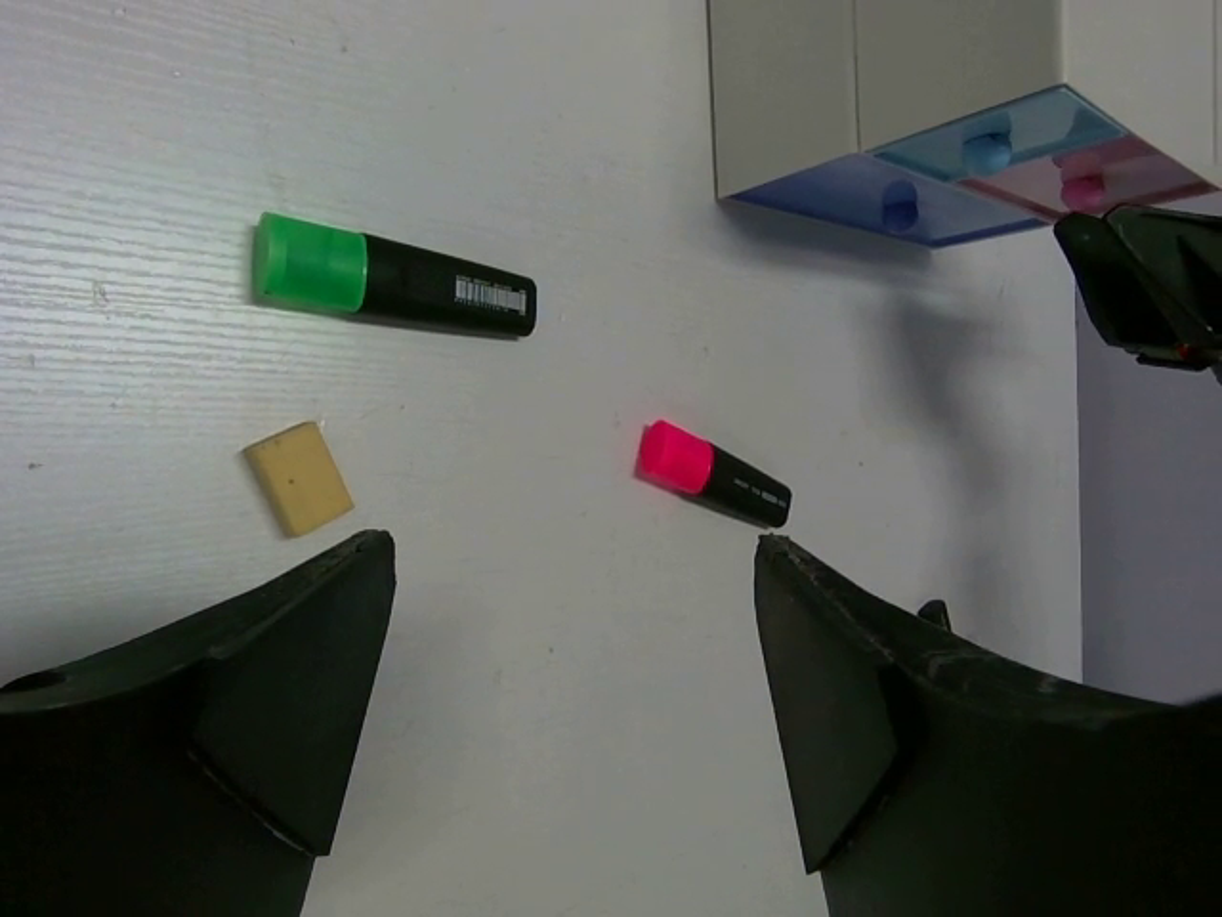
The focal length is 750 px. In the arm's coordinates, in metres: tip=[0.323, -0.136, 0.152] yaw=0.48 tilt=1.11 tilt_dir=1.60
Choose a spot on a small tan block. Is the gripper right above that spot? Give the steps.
Small tan block: at (294, 467)
Going straight down, the gripper lands at: (314, 530)
Offset right in the image ~ -0.012 m
Offset up in the image ~ 0.021 m
Image right, in the arm's axes = (cos(yaw), sin(yaw)) = (cos(0.48), sin(0.48)) = (0.887, 0.462)
Image up, in the arm's axes = (-sin(yaw), cos(yaw)) = (-0.462, 0.887)
Move = offset right * image right + offset up * image up = -0.012 * (0.887, 0.462) + 0.021 * (-0.462, 0.887) = (-0.020, 0.013) m
Goal = tip + move = (0.323, -0.136) + (-0.020, 0.013) = (0.303, -0.123) m
Length of the move = sqrt((-0.020)**2 + 0.013**2) = 0.024 m
Lined up (within 0.02 m)? 0.024 >= 0.02, so no
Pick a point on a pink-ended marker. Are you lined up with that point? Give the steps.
Pink-ended marker: at (676, 459)
Going straight down, the gripper lands at: (314, 530)
Offset right in the image ~ 0.156 m
Offset up in the image ~ 0.029 m
Image right, in the arm's axes = (cos(yaw), sin(yaw)) = (cos(0.48), sin(0.48)) = (0.887, 0.462)
Image up, in the arm's axes = (-sin(yaw), cos(yaw)) = (-0.462, 0.887)
Move = offset right * image right + offset up * image up = 0.156 * (0.887, 0.462) + 0.029 * (-0.462, 0.887) = (0.125, 0.098) m
Goal = tip + move = (0.323, -0.136) + (0.125, 0.098) = (0.448, -0.038) m
Length of the move = sqrt(0.125**2 + 0.098**2) = 0.159 m
Lined up (within 0.02 m)? 0.159 >= 0.02, so no
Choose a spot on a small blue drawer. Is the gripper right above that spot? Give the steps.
Small blue drawer: at (1051, 123)
Going straight down, the gripper lands at: (314, 530)
Offset right in the image ~ 0.230 m
Offset up in the image ~ 0.160 m
Image right, in the arm's axes = (cos(yaw), sin(yaw)) = (cos(0.48), sin(0.48)) = (0.887, 0.462)
Image up, in the arm's axes = (-sin(yaw), cos(yaw)) = (-0.462, 0.887)
Move = offset right * image right + offset up * image up = 0.230 * (0.887, 0.462) + 0.160 * (-0.462, 0.887) = (0.130, 0.248) m
Goal = tip + move = (0.323, -0.136) + (0.130, 0.248) = (0.453, 0.112) m
Length of the move = sqrt(0.130**2 + 0.248**2) = 0.280 m
Lined up (within 0.02 m)? 0.280 >= 0.02, so no
